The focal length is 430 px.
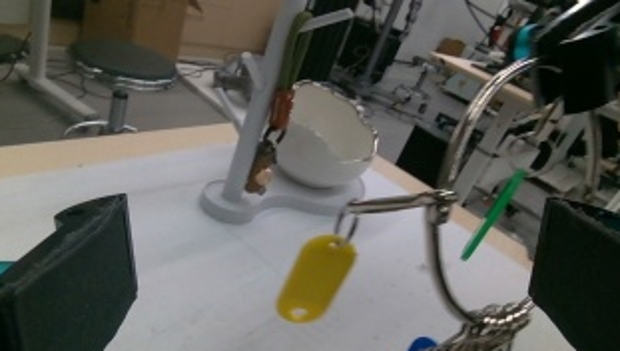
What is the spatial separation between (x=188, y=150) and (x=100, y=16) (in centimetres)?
212.1

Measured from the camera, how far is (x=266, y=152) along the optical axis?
0.405 metres

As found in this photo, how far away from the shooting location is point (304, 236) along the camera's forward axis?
0.451 metres

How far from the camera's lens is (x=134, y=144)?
1.710ft

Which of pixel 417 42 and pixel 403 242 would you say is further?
pixel 417 42

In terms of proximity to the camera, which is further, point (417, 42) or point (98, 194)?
point (417, 42)

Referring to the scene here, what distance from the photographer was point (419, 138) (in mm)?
2182

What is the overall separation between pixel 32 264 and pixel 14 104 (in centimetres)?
199.3

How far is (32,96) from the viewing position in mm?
1768

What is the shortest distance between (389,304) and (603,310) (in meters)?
0.340

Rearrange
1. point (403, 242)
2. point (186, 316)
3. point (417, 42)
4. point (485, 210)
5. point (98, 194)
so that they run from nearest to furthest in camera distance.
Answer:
point (186, 316), point (98, 194), point (403, 242), point (485, 210), point (417, 42)

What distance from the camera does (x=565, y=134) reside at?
331.1cm

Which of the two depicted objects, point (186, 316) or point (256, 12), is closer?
point (186, 316)

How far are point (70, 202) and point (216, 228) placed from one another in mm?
129

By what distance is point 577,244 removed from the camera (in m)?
0.086

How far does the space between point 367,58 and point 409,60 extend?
0.768 m

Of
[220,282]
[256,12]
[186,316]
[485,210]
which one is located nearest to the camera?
[186,316]

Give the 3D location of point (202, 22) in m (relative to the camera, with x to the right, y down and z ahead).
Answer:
(-0.724, -1.020, 2.896)

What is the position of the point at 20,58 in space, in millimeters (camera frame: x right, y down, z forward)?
(-1334, -539, 1939)

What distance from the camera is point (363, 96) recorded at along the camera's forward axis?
3.597 metres

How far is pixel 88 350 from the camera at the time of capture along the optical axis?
0.070m

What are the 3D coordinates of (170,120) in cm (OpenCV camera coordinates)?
(-66.9, -26.1, 204.7)

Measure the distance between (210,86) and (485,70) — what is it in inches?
58.09
